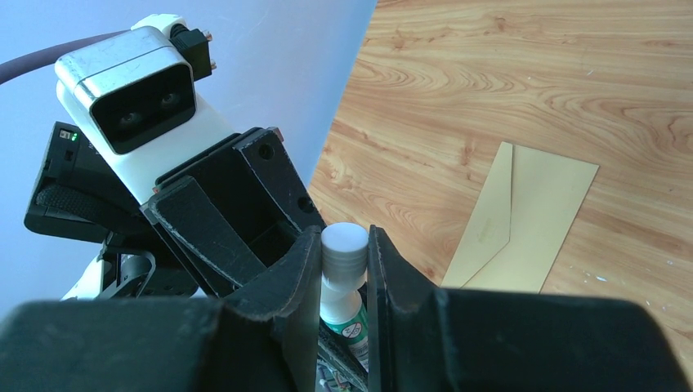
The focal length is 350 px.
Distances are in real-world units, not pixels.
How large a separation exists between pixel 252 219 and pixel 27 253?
0.59 m

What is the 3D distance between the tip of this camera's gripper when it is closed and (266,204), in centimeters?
5.0

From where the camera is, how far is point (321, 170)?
721 mm

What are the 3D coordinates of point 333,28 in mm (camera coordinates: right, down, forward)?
(-20, -331, 701)

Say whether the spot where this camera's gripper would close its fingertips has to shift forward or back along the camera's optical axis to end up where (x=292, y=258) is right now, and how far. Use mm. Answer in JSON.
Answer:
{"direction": "back", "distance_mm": 43}

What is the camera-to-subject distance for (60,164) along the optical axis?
19.3cm

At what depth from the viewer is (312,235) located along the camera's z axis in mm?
133

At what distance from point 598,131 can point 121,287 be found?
0.47 metres

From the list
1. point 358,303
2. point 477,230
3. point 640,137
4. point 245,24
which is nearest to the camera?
point 358,303

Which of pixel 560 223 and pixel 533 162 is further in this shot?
pixel 533 162

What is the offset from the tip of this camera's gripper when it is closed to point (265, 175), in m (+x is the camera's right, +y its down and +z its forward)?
(-0.032, -0.027, 0.021)

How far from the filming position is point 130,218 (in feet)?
0.73

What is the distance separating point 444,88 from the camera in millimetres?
524

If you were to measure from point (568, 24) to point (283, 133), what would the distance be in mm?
507

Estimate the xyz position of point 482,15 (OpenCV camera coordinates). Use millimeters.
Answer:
(199, -253, 495)

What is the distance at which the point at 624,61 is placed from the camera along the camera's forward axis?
14.08 inches

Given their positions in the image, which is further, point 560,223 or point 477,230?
point 477,230

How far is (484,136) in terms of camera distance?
18.17 inches

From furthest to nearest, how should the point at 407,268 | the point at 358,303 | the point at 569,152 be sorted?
the point at 569,152
the point at 358,303
the point at 407,268

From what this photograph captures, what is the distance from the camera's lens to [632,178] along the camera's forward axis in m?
0.34

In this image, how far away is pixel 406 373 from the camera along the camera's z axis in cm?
5.8

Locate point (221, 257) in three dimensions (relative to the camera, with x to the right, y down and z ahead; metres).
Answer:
(-0.054, 0.028, 0.155)

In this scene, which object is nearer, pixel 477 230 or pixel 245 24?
pixel 477 230

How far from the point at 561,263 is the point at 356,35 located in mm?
581

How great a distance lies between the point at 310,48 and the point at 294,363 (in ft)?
2.27

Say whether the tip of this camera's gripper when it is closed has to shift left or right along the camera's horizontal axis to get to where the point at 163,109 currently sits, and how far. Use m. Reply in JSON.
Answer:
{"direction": "left", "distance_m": 0.073}

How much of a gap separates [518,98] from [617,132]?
4.61 inches
